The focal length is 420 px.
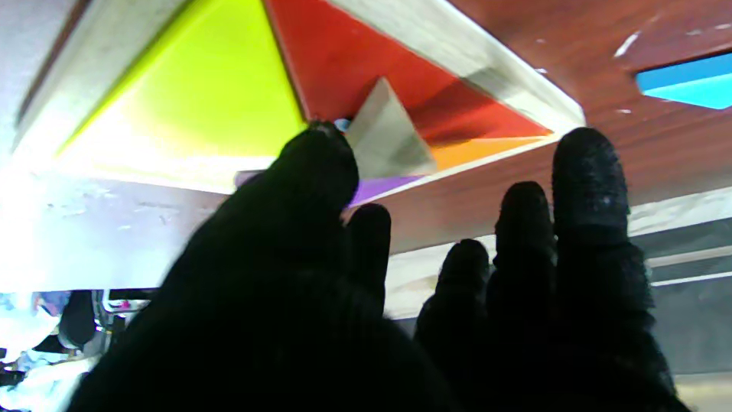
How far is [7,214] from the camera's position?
0.742 ft

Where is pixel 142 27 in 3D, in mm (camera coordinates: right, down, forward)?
(-47, -38, 89)

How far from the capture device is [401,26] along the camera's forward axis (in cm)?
9.4

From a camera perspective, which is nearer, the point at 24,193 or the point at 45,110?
the point at 45,110

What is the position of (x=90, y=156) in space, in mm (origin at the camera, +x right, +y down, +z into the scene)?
(-94, -18, 151)

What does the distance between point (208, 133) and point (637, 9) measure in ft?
0.439

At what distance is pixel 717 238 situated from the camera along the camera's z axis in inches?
14.93

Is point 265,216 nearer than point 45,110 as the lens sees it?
Yes

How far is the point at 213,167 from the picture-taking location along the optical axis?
168mm

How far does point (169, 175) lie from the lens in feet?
0.567

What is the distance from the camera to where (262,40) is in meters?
0.096

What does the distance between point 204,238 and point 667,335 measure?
48.3cm

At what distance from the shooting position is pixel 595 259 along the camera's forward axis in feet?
0.325

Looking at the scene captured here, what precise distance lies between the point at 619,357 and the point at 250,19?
0.347 feet

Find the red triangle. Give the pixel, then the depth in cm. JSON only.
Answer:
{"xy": [339, 60], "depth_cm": 10.4}

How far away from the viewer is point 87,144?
142 millimetres

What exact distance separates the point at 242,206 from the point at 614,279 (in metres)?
0.085

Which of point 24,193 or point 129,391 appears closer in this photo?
point 129,391
